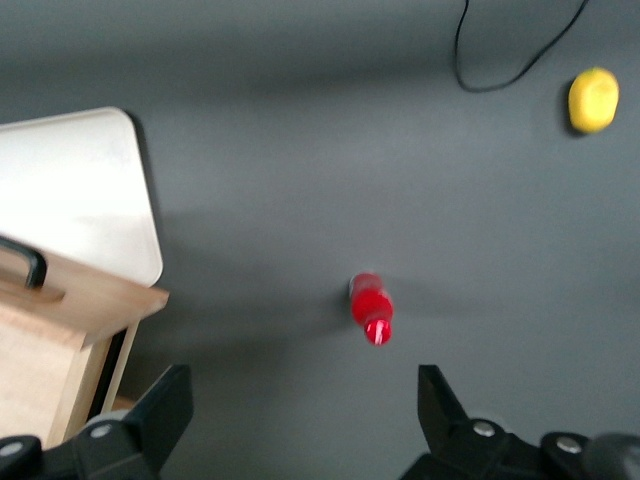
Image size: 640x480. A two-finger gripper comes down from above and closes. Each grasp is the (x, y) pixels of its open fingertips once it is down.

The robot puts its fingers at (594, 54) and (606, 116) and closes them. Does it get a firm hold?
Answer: No

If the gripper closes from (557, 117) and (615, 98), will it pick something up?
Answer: Yes

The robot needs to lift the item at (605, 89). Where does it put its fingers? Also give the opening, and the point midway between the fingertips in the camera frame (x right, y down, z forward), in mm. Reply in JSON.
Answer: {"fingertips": [[576, 73], [591, 134]], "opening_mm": 90, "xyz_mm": [374, -197, 550]}

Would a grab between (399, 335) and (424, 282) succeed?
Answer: No

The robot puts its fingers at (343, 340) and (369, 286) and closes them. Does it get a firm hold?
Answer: No

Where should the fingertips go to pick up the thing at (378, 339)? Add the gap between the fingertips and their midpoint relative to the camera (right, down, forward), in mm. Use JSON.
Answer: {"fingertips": [[353, 343], [391, 297]], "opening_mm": 72, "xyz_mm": [57, 94, 455]}

